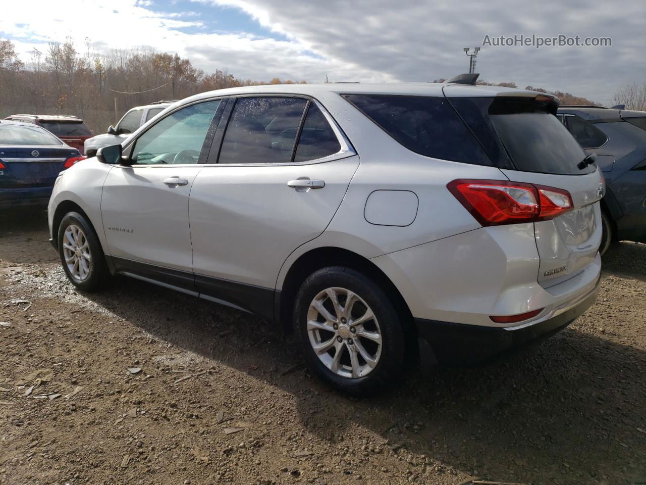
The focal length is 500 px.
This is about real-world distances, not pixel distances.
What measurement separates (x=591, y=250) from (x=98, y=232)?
3764 mm

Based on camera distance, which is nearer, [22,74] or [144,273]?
[144,273]

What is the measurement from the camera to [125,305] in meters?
4.39

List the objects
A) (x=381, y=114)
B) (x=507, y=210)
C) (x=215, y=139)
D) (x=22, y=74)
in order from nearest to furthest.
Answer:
(x=507, y=210) < (x=381, y=114) < (x=215, y=139) < (x=22, y=74)

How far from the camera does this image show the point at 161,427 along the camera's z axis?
8.81 feet

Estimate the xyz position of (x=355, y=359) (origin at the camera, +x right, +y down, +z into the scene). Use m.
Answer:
(0.18, 0.66, 2.84)

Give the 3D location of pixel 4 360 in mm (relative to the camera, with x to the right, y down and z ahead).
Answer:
(-2127, 791, 3361)

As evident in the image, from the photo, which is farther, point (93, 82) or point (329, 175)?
point (93, 82)

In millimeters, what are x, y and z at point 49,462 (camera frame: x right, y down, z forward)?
(-1301, 1044, 2389)

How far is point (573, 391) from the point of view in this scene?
3.06 m

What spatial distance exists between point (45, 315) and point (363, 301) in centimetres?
287

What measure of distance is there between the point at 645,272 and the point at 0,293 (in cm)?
667

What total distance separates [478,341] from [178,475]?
5.06ft

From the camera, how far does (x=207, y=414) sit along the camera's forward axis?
9.21ft

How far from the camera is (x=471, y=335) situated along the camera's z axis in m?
2.43

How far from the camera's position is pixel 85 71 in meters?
57.4

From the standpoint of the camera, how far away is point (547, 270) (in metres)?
2.43

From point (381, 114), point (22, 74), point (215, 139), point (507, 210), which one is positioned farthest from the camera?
point (22, 74)

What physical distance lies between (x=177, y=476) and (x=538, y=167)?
2.28 metres

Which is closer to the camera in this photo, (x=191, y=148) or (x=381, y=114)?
(x=381, y=114)

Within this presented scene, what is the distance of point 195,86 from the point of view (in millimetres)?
61344

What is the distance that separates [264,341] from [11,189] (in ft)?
17.0

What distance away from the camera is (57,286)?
15.8 feet
